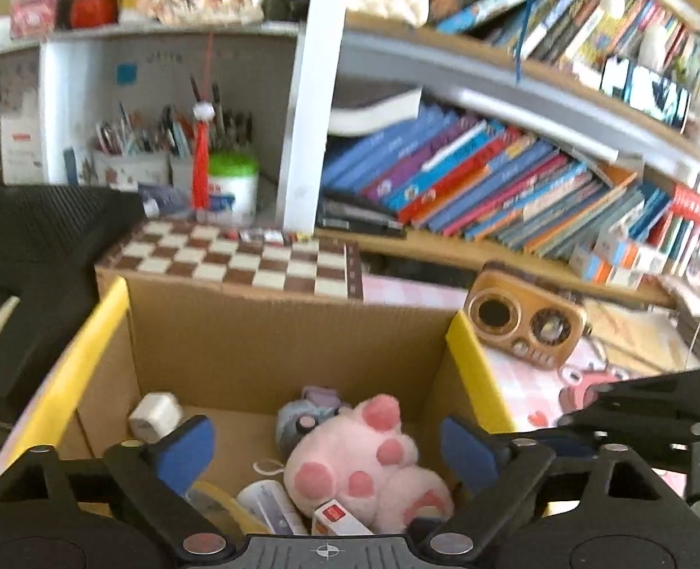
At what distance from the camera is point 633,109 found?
475mm

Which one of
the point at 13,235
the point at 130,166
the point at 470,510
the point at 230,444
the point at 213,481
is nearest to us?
the point at 470,510

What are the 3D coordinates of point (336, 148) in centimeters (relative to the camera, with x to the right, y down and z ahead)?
(-1.8, -19.5, 58.5)

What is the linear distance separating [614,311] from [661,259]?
0.154m

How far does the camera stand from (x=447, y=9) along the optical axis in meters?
0.460

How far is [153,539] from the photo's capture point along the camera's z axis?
0.184 feet

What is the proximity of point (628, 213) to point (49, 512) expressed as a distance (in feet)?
2.684

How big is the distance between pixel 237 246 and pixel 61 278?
208 mm

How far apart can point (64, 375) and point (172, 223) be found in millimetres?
364

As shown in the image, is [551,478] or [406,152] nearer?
[551,478]

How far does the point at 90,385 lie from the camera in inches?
7.97

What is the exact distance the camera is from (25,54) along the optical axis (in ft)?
1.980

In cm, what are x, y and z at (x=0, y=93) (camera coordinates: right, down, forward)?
(-77.5, -45.9, 63.2)

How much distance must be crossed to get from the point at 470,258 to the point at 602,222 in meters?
0.277

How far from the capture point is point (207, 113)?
47.6 cm

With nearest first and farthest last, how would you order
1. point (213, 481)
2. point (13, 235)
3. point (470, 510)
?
point (470, 510), point (213, 481), point (13, 235)

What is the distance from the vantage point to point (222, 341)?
0.286m

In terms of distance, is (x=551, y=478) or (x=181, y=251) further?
(x=181, y=251)

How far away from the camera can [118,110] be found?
63.3cm

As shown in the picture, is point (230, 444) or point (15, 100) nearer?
point (230, 444)

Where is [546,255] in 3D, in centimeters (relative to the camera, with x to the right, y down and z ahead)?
(33.4, -5.4, 66.4)

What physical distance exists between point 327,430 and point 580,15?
661mm

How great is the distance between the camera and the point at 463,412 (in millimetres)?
253
